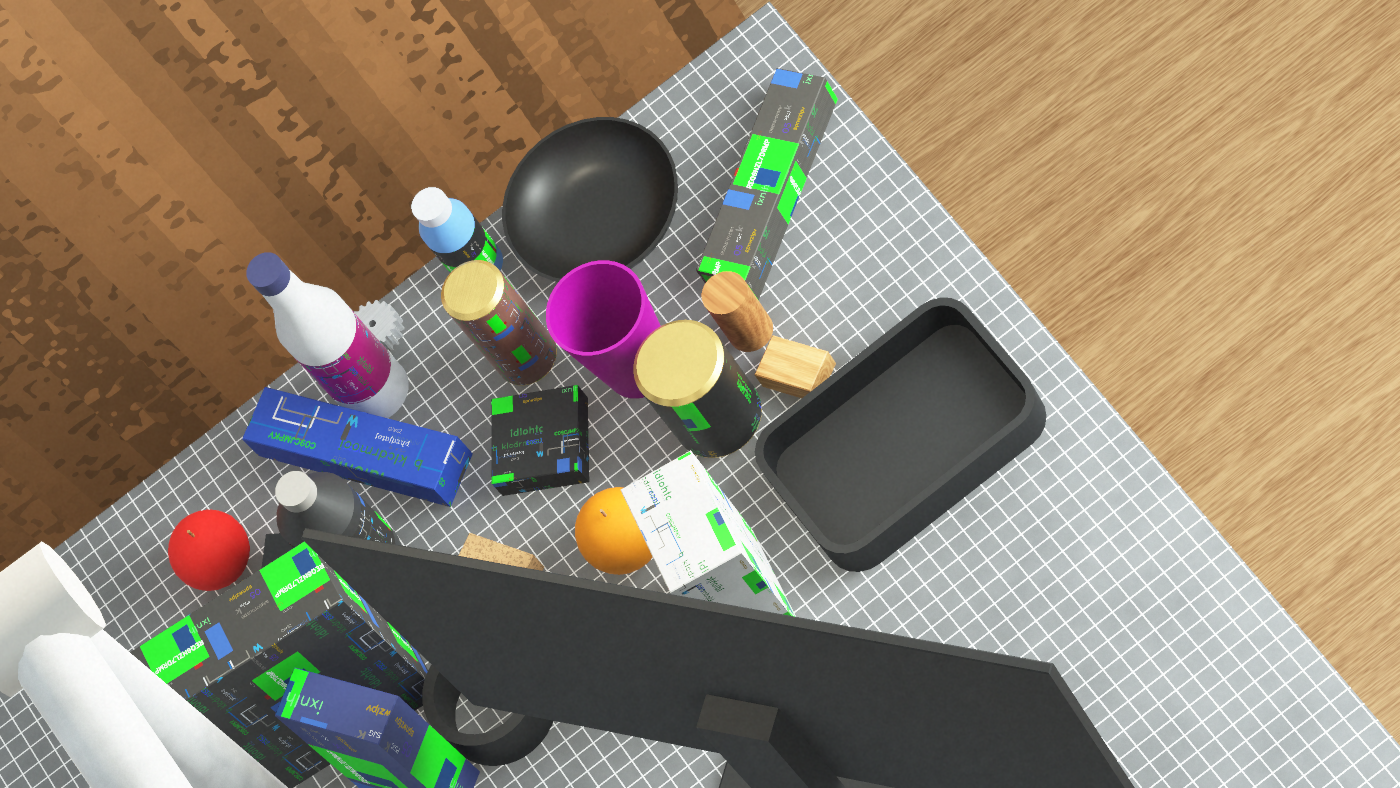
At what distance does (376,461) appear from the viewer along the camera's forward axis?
128.90 inches

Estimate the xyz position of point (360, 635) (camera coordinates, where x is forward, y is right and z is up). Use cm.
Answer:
(308.3, -25.9, -18.4)

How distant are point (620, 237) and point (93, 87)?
1.563 ft

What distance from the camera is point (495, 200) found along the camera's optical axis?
3855 millimetres

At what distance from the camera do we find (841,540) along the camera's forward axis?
10.347 ft

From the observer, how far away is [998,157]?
13.552 ft

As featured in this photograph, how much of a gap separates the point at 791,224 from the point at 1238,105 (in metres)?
0.923

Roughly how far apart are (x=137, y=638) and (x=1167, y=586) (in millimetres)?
859

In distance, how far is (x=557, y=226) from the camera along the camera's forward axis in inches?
132.01

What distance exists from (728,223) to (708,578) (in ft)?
1.230

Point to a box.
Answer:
[264,649]

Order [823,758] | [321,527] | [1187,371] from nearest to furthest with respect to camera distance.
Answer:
[823,758] → [321,527] → [1187,371]

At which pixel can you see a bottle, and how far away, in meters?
(330, 340), 3.211 meters

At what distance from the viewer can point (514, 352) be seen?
127.90 inches

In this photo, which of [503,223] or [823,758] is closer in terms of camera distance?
[823,758]

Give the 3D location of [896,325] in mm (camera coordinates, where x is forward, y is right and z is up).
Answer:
(3176, 154, 54)

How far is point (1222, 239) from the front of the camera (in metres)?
4.014

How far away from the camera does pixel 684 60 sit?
12.671ft

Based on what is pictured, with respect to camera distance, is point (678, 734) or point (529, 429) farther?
point (529, 429)
